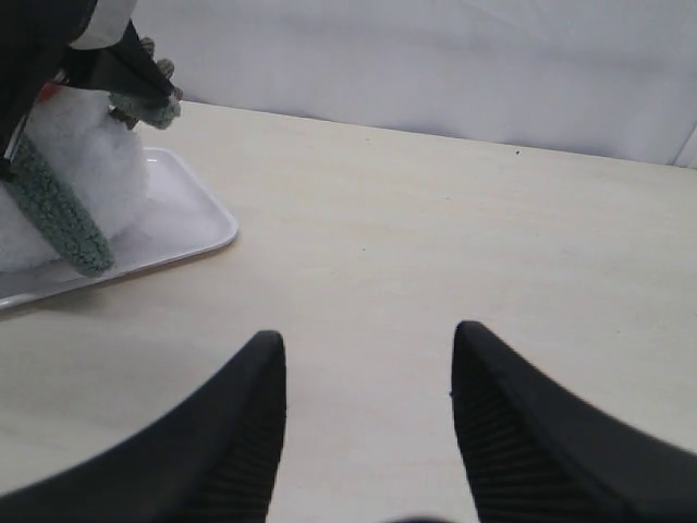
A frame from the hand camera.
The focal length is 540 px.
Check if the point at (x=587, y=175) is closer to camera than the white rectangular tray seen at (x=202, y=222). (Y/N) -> N
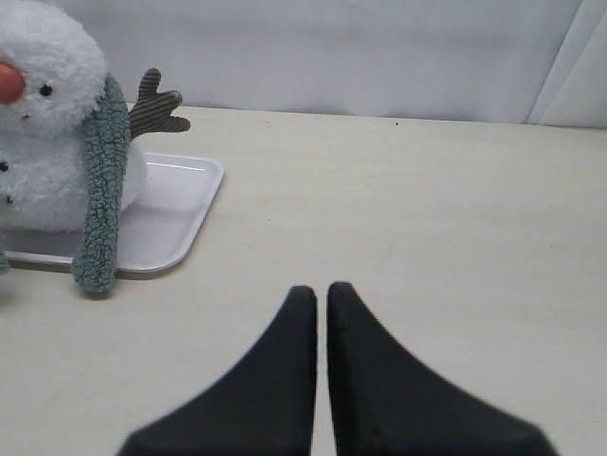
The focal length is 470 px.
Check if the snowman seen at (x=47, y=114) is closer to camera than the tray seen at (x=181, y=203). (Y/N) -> Y
